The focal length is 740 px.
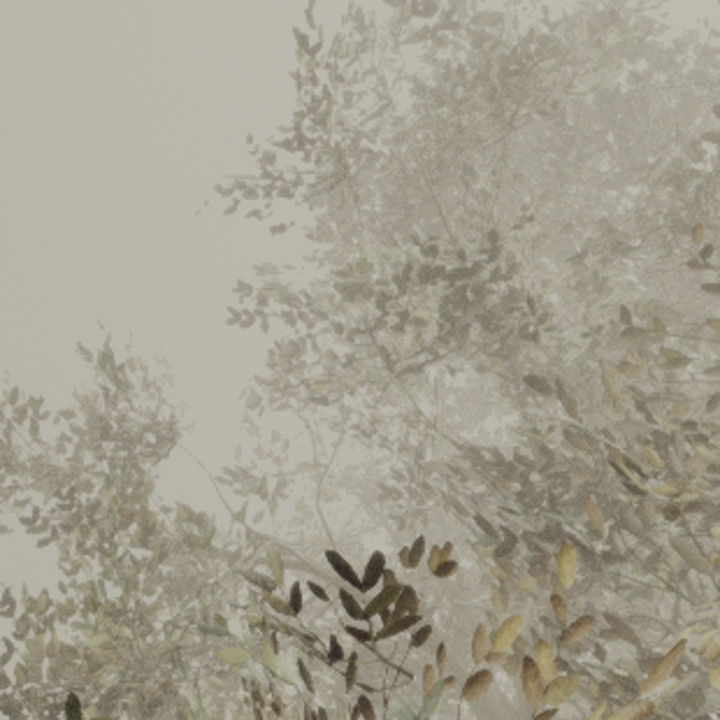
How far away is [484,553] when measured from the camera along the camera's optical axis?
5025 millimetres

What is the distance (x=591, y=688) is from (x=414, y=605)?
202cm

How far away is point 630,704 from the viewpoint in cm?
207

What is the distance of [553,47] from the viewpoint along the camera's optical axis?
7585 millimetres

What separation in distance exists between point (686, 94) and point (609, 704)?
737cm

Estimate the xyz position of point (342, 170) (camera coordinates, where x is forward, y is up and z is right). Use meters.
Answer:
(6.63, 1.65, -0.23)

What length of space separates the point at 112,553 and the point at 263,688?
8.06 ft

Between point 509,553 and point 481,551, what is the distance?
0.22 metres

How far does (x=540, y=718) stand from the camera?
2577 millimetres

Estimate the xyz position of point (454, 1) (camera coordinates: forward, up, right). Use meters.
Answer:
(10.41, 4.74, 1.10)

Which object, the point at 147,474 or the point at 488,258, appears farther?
the point at 147,474

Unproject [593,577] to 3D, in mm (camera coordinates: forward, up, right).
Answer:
(5316, -1450, 1459)

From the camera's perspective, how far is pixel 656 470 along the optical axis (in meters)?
3.75

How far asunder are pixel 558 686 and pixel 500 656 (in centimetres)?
24

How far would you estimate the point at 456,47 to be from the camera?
10.3 metres

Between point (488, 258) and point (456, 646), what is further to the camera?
point (456, 646)

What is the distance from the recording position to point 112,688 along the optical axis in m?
6.05

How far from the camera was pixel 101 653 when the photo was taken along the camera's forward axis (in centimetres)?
633

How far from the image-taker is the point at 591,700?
4.52 meters

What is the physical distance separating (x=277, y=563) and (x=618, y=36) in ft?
20.5
